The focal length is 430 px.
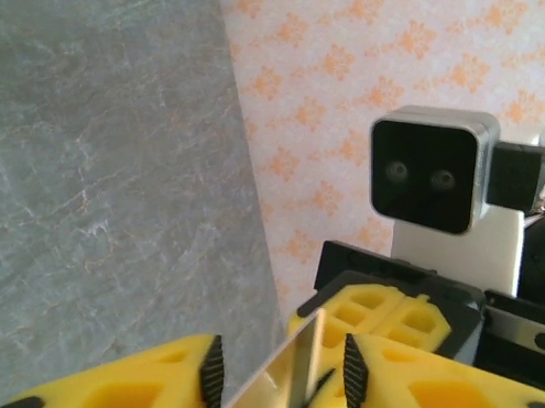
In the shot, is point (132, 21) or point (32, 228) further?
point (132, 21)

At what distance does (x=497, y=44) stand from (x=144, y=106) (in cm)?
49.8

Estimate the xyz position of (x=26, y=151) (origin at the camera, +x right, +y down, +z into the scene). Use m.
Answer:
(-0.177, -0.038, 0.312)

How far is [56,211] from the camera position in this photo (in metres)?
0.327

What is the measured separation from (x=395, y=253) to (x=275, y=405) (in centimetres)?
12.1

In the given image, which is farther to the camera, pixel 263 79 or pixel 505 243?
pixel 263 79

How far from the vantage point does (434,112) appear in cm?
16.0

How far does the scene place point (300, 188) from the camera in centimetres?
72.4

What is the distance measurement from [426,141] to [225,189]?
452 mm

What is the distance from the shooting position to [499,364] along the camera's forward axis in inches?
6.39

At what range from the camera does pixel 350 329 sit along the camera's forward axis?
0.134m

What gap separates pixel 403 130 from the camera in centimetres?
15.8

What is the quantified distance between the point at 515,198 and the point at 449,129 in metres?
0.034

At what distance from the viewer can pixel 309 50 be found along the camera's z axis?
70.4 centimetres

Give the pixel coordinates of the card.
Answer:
(283, 403)

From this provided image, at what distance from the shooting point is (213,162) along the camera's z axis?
1.870ft

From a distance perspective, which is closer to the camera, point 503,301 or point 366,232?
point 503,301

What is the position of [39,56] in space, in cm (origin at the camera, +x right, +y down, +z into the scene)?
(-18.3, -11.6, 33.6)
